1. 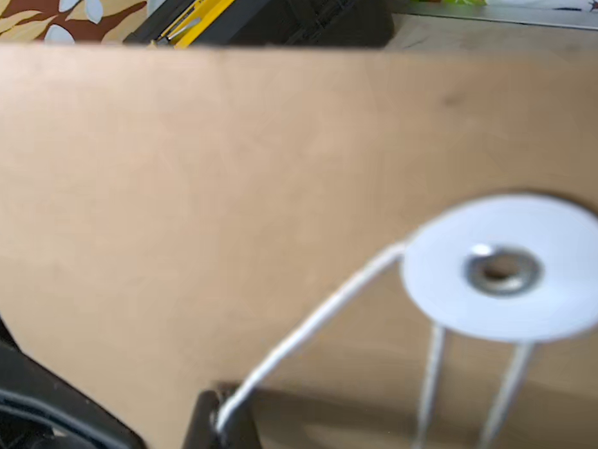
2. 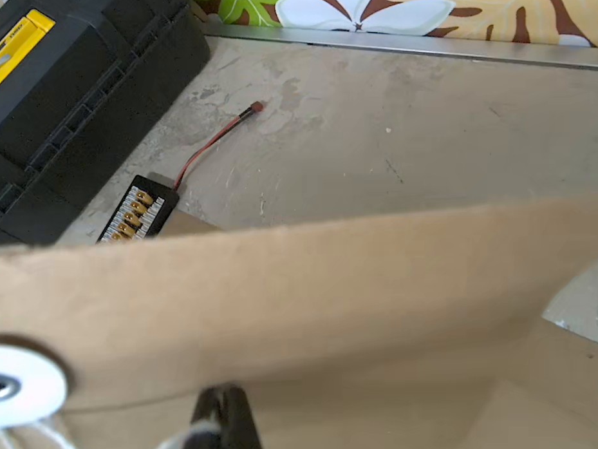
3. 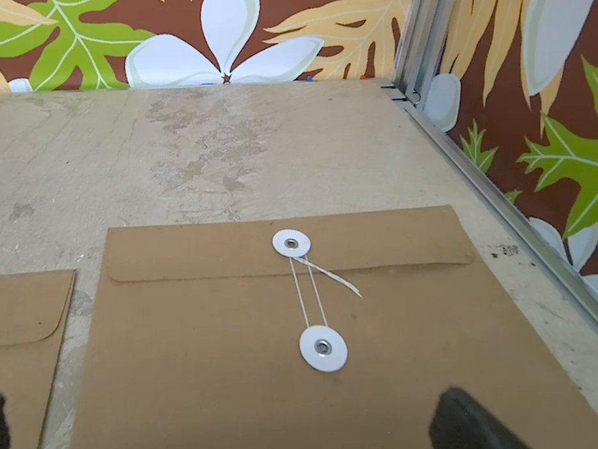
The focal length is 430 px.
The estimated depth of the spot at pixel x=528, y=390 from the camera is 247 millimeters.
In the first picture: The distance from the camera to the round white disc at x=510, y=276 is 66 millimeters.
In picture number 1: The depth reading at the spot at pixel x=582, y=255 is 61 millimeters.
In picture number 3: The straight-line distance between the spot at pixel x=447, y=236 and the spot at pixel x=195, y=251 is 169 millimeters.
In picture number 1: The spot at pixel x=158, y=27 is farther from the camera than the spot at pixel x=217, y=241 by 440 millimeters.
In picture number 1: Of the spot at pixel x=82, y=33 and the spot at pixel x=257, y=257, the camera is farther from the spot at pixel x=82, y=33.
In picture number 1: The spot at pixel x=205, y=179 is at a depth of 65 millimeters.
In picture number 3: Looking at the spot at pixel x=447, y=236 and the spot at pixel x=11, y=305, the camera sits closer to the spot at pixel x=11, y=305.
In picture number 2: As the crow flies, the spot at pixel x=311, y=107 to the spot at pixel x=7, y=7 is 408 millimeters.
